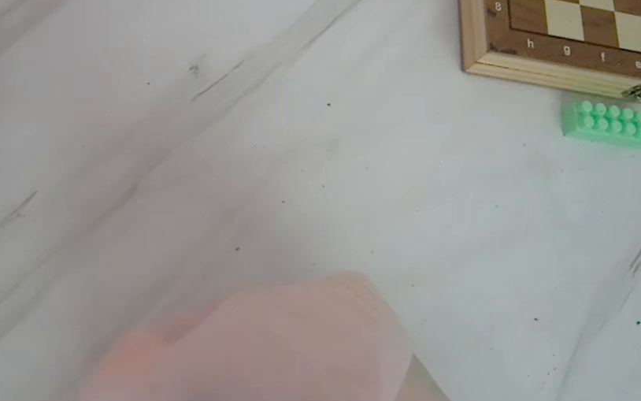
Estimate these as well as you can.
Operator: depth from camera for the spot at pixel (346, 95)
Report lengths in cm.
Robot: About 34.4 cm
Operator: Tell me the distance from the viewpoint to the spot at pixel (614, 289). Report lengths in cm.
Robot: About 37.9 cm
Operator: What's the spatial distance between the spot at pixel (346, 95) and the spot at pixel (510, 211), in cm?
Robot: About 12.3 cm
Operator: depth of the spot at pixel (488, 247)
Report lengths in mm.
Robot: About 356 mm
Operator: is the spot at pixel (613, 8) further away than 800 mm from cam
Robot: No
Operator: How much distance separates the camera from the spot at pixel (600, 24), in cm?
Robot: About 38.0 cm
